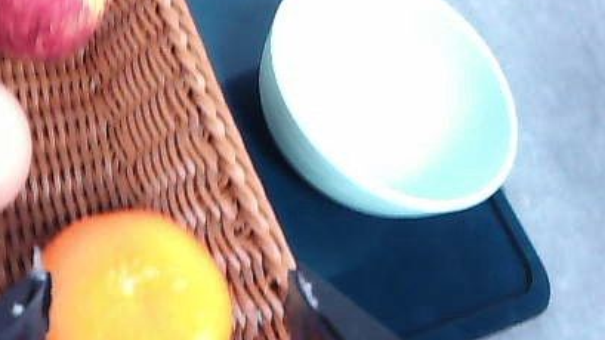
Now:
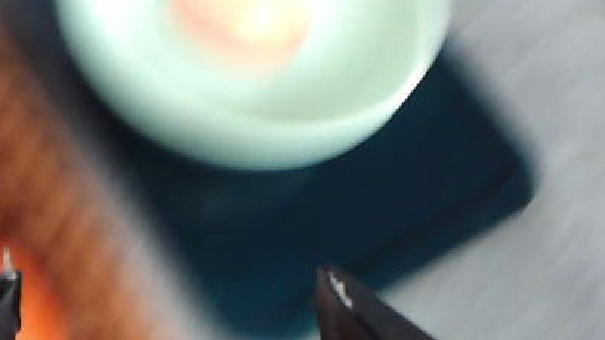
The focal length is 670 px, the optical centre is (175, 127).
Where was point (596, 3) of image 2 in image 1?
[593, 175]
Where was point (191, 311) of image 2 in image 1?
out of view
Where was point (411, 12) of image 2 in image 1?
[488, 138]
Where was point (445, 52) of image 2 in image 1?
hidden
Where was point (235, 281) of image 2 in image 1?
hidden
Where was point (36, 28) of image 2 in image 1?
hidden
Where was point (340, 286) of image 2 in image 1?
on the gripper
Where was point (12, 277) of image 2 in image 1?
on the gripper
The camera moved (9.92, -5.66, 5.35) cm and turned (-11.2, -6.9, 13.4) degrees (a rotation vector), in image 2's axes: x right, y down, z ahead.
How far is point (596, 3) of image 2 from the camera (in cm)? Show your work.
Match in image 1: (593, 175)
Lens distortion: small
Without the rotation = (593, 175) rotated by (11.2, 6.9, -13.4) degrees = (708, -77)
Shift in x = 708 − 596 = 112 px
Pixels from centre = 708 − 175 = 533 px
Depth = (focal length × move right − pixels from centre × move ahead) ÷ shift = (670 × 9.92 − 533 × 5.35) ÷ 112 = (6646.4 − 2851.55) ÷ 112 = 3794.85 ÷ 112 = 33.9 cm
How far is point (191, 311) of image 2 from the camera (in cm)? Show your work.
Match in image 1: out of view, so can't triangulate
Estimated depth ≈ 26.2 cm
